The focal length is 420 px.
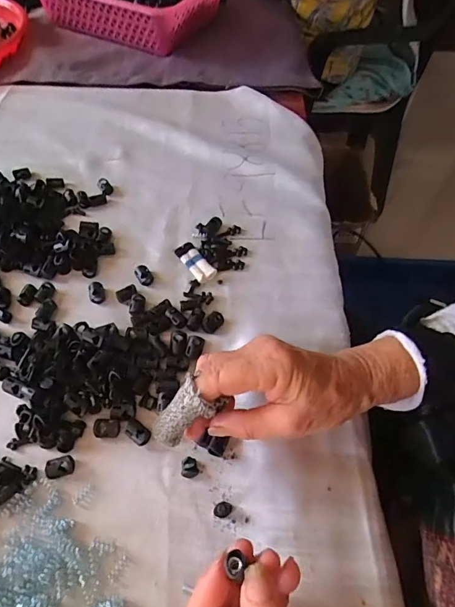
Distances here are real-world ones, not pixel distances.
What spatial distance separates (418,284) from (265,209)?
1.239 ft

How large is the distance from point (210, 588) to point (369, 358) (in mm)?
172

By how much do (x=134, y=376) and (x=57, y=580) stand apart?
0.474 feet

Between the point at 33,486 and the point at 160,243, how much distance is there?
0.244 metres

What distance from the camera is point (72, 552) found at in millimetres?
269

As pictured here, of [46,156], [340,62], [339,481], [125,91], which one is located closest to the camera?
[339,481]

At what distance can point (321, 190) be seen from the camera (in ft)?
1.521

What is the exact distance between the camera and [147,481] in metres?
0.301

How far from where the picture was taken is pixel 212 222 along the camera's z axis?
0.433 meters

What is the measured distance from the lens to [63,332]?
0.355 m

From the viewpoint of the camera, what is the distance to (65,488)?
29.2cm

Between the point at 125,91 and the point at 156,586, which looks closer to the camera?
the point at 156,586

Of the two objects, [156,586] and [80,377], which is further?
[80,377]

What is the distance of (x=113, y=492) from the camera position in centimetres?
29.6

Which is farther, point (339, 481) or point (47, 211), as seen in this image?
point (47, 211)

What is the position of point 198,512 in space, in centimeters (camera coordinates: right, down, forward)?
(-2.1, 14.6, 29.4)

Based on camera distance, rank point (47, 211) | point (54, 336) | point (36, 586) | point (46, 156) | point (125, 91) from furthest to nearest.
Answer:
point (125, 91), point (46, 156), point (47, 211), point (54, 336), point (36, 586)

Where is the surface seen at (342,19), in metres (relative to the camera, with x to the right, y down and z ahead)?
(0.164, -0.411, 0.622)

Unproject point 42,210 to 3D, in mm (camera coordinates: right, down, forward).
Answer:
(-195, -98, 425)

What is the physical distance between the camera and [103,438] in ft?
1.035

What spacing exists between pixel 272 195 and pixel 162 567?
0.358 metres

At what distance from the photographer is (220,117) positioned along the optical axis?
528 millimetres

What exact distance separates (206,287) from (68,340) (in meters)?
0.134
